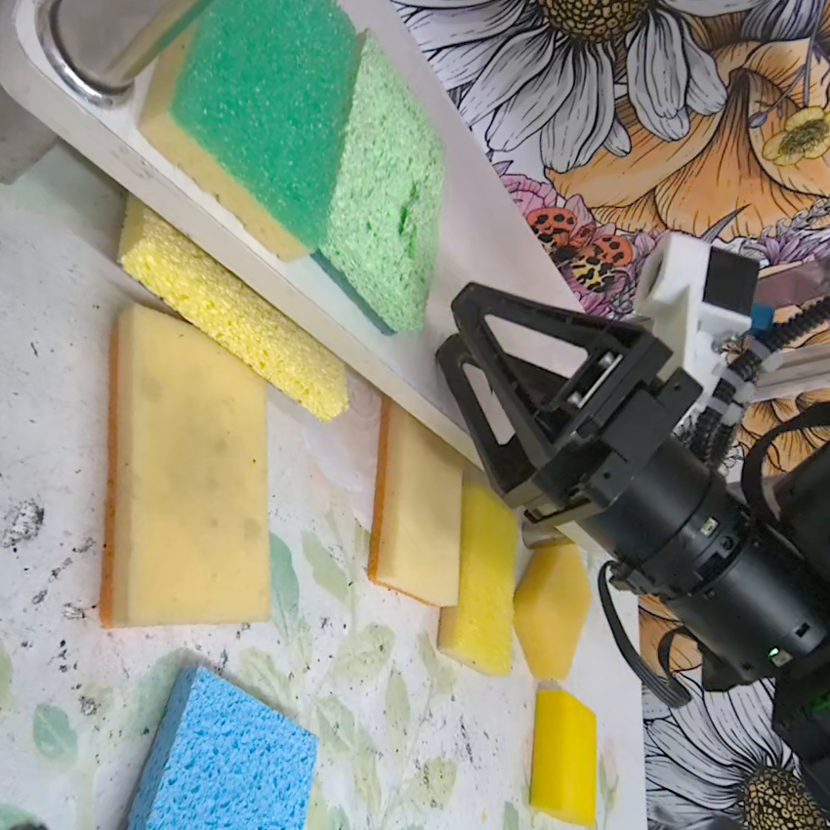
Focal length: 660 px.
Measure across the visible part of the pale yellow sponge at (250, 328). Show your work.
Physical size ≈ 12.0 cm
Edges: (123, 228), (346, 405)
Apparent size = sqrt((346 - 123)^2 + (405 - 228)^2) = 285 px
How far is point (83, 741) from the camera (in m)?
0.236
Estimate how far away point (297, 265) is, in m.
0.267
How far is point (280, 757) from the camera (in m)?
0.284
